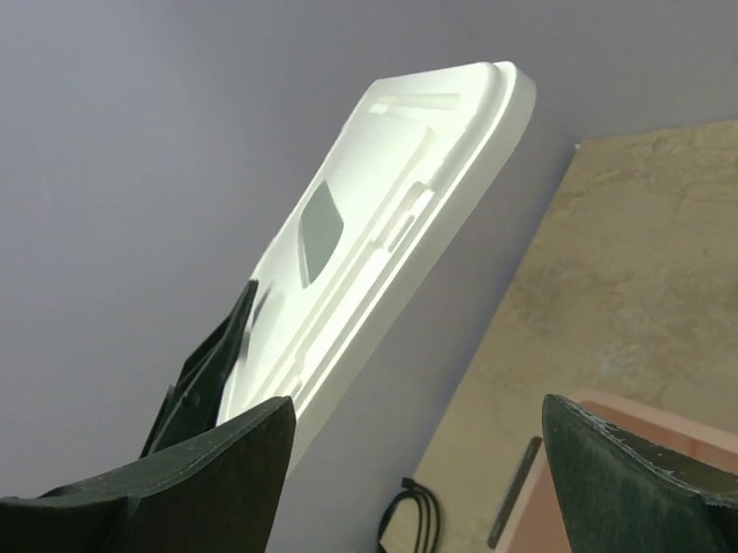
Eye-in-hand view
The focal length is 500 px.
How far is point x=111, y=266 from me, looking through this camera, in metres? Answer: 0.562
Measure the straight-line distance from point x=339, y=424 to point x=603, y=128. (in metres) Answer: 0.586
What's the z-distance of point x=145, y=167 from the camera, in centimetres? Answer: 56.5
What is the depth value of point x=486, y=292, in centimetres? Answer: 76.6
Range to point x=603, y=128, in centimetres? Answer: 72.9
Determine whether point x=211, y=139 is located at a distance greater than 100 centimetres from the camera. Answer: no
